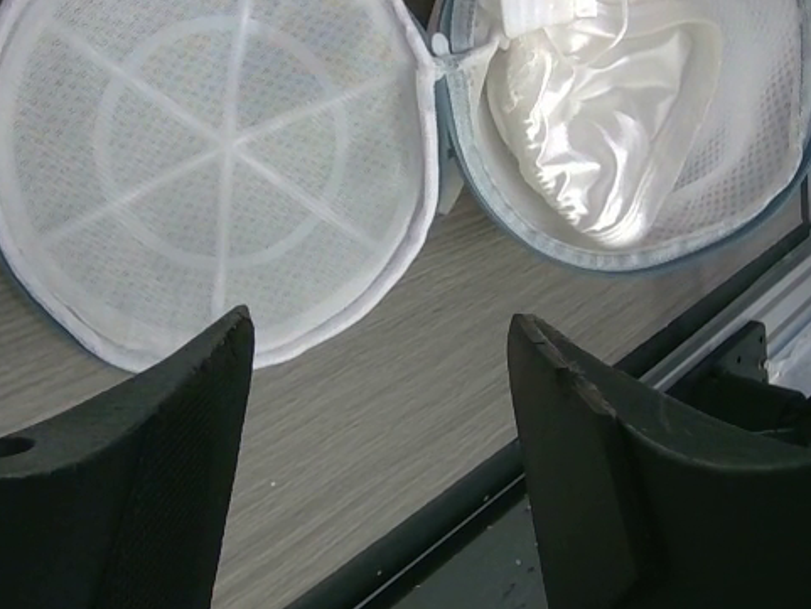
Quick check: fingertips to the laundry bag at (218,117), along the approach axis, how far? No need to be exact.
104 mm forward.

Horizontal alignment with the laundry bag requires moving which way, left or right?
From what I can see, left.

